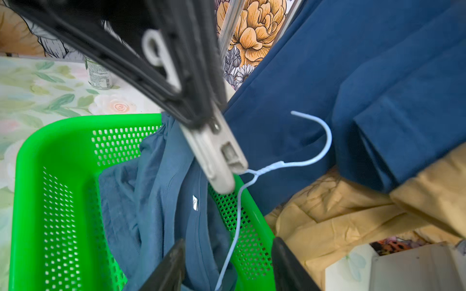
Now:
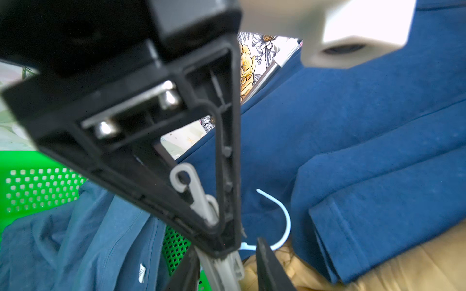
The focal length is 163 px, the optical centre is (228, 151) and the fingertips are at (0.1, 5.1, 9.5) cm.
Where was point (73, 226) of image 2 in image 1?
[141, 172]
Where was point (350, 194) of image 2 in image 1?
[409, 81]
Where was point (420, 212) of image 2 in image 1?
out of view
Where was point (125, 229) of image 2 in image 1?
[177, 169]
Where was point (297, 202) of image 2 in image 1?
[339, 117]
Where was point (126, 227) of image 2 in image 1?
[177, 167]
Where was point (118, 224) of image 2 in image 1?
[171, 166]
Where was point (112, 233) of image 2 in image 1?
[168, 173]
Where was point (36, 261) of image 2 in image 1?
[122, 198]
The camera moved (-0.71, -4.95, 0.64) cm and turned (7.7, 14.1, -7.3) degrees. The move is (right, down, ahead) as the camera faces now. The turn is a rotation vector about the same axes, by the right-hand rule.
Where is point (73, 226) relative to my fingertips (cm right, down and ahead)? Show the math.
Match in image 1: (141, 172)
Lens distortion: small, but non-square pixels can throw off triangulation
Estimated depth: about 21.5 cm
Right of the camera: about -20.5 cm
Down from the camera: about 9.2 cm
Offset = (right, down, depth) - fingertips = (-20.5, 9.2, 21.5) - (0.1, 5.1, 9.5) = (-20.6, 4.1, 12.0) cm
Would the fingertips close on that exact spot? no
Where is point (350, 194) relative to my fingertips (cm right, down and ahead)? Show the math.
Match in image 1: (409, 81)
Lens distortion: small, but non-square pixels can throw off triangulation
Estimated depth: about 14.2 cm
Right of the camera: about 10.6 cm
Down from the camera: about 3.5 cm
Offset = (right, down, depth) - fingertips = (10.6, 3.5, 14.2) - (0.1, 5.1, 9.5) = (10.5, -1.6, 4.7) cm
Would the fingertips close on that exact spot? no
